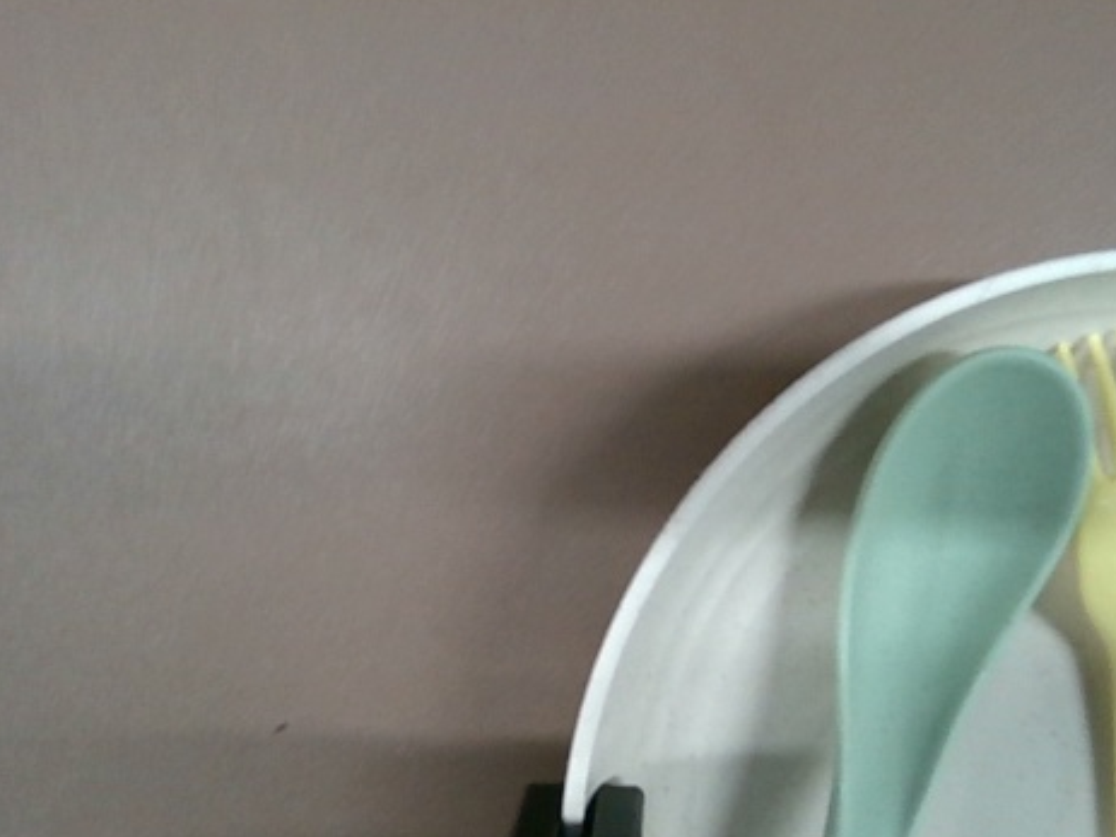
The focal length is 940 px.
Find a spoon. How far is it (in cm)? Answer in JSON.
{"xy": [972, 495], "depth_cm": 16.4}
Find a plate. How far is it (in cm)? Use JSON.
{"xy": [709, 700], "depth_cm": 17.6}
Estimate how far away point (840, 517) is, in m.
0.174
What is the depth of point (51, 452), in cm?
16.2
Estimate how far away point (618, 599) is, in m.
0.170
